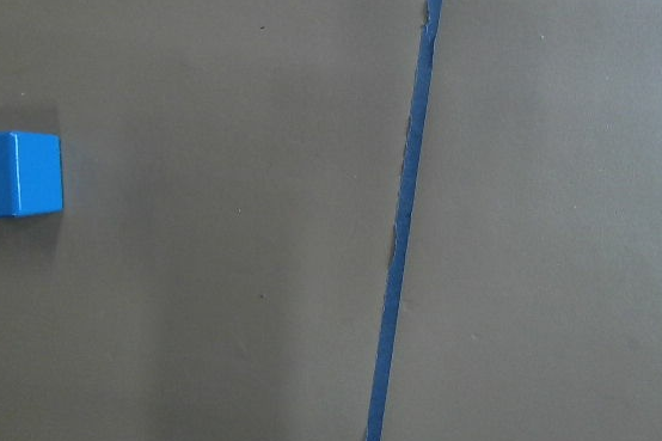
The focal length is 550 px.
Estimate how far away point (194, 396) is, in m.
0.37
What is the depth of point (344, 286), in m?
0.36
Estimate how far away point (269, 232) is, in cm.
36.4
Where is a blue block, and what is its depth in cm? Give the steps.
Pixel: (13, 170)
Endpoints: (10, 131), (14, 215)
Span in the image = √((14 − 10)² + (215 − 131)²) = 84 px
Real span ≈ 4.8 cm
Depth = focal length × real span ÷ span in the image = 550 × 4.8 ÷ 84 = 31.4 cm
